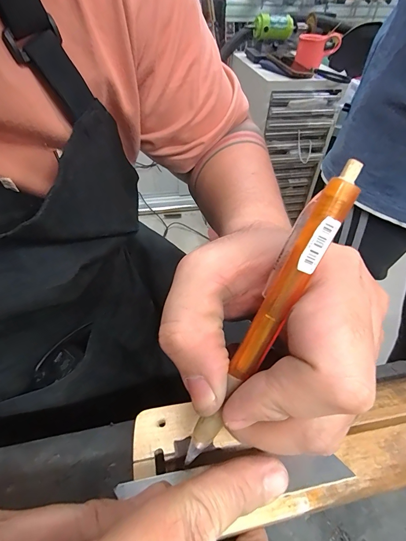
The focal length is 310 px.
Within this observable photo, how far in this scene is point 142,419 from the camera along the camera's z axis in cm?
15.7

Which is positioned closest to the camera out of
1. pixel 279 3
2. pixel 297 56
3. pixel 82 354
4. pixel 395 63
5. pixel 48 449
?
pixel 48 449

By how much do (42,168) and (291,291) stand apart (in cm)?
20.5

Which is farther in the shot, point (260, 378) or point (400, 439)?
point (400, 439)

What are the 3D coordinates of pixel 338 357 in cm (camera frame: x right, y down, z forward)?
(4.1, 2.6, 9.2)

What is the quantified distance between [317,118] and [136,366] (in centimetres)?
103.0

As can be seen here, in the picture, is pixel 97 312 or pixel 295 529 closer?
pixel 295 529

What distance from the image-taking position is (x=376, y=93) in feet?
1.21

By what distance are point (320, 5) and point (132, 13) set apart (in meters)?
1.67

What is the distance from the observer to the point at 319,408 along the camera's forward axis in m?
0.10

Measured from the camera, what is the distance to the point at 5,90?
6.94 inches

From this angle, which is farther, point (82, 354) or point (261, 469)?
point (82, 354)

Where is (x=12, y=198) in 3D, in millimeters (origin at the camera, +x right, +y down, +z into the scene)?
(-132, -50, 213)

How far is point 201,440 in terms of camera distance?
129 millimetres

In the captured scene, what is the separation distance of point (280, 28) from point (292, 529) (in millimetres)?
1335

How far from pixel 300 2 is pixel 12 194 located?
1.71 m

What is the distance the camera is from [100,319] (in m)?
0.34

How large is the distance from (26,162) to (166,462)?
21.0 centimetres

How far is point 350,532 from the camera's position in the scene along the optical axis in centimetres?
14.8

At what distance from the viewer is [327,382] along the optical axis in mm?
91

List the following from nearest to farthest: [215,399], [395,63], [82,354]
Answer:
[215,399]
[82,354]
[395,63]

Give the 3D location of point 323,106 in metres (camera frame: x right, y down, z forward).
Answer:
(0.396, -0.541, 1.009)

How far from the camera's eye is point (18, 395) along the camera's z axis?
29.0 cm
